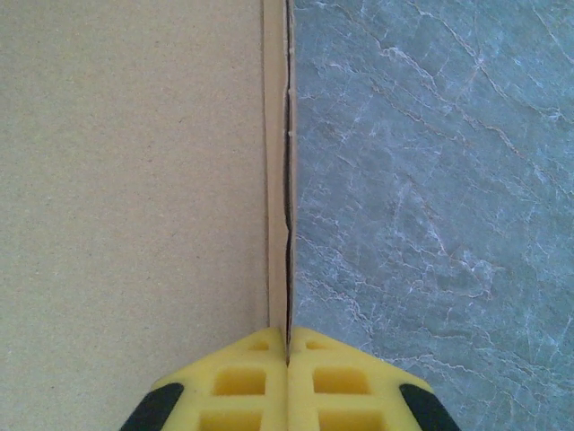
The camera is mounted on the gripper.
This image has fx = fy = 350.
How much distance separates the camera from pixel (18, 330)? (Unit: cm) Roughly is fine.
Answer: I'd estimate 14 cm.
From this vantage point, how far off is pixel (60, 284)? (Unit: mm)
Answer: The camera is 143 mm from pixel (60, 284).
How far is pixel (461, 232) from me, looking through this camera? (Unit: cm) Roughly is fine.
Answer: Roughly 21 cm from the viewpoint.
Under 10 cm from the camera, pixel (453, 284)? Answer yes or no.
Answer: No
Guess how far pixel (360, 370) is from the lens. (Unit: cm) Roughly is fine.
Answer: The depth is 7 cm.
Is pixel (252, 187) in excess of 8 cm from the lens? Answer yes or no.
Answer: Yes
